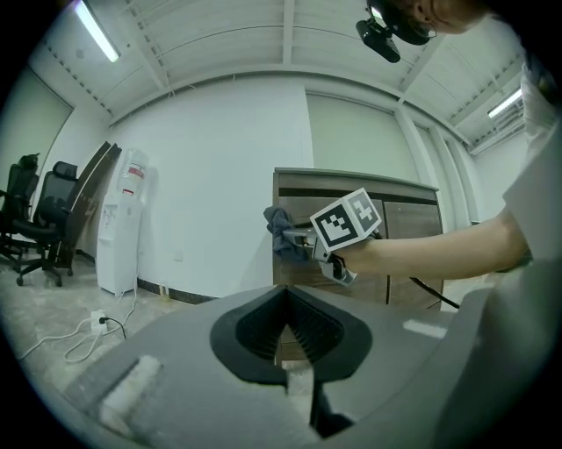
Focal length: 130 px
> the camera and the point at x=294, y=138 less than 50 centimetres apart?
nope
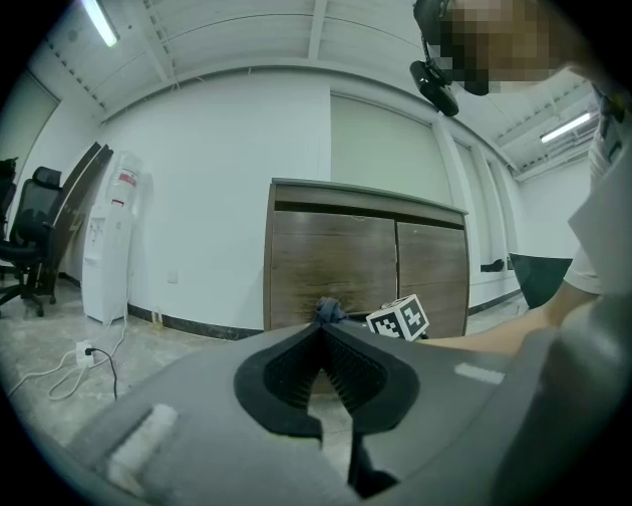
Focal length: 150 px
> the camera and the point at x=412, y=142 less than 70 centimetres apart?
nope
